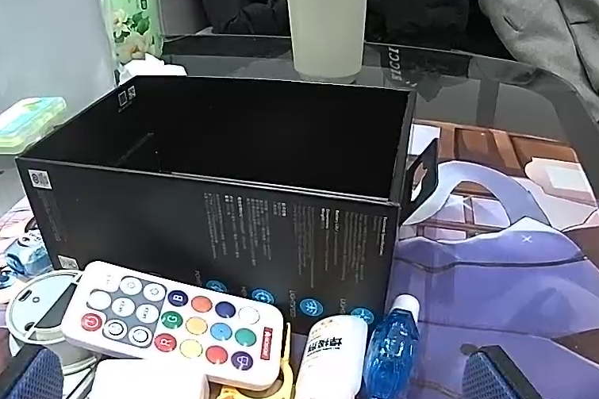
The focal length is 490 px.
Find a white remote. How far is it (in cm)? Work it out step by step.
Pixel: (119, 311)
Opposite edges: (70, 300), (282, 353)
Span in the image = √((282 − 70)² + (353 − 300)²) = 219 px
Real span ≈ 8.7 cm
Depth = focal length × real span ÷ span in the image = 490 × 8.7 ÷ 219 = 19.5 cm
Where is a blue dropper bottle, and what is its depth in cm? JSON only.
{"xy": [392, 347], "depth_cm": 16.6}
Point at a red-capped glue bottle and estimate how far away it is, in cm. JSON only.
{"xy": [330, 372], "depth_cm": 17.1}
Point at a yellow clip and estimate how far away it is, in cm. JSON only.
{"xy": [278, 397], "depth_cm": 17.8}
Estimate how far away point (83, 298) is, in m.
0.184
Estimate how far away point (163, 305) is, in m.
0.192
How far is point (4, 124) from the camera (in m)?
0.356
